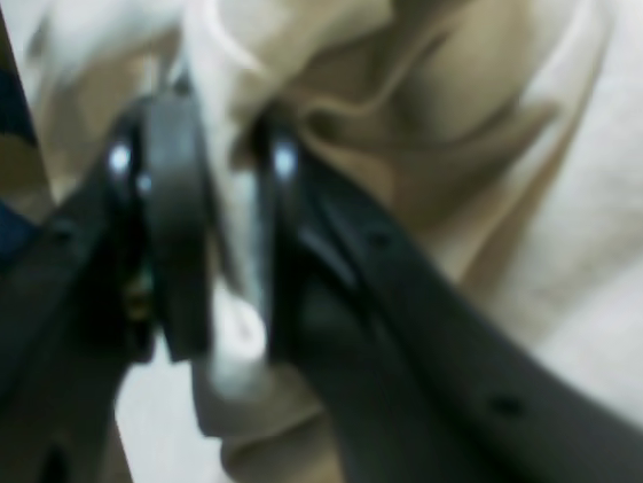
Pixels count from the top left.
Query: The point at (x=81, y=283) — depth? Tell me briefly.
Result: Around 7.5 centimetres.
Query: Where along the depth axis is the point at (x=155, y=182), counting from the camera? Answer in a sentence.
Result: The camera is 8.9 centimetres from the point at (x=155, y=182).
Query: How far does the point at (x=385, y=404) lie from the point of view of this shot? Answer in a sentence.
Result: It's about 7.3 centimetres away.
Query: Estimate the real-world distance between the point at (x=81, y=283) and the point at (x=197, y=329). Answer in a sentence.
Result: I'd say 2.7 centimetres.
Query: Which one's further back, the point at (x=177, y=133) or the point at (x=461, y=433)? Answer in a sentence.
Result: My answer is the point at (x=177, y=133).
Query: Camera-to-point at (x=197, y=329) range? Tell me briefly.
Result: Somewhere near 9.9 centimetres.
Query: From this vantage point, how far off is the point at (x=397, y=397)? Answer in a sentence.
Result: The camera is 7.0 centimetres from the point at (x=397, y=397).
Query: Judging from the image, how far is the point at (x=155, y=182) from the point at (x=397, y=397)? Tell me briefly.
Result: Approximately 4.4 centimetres.
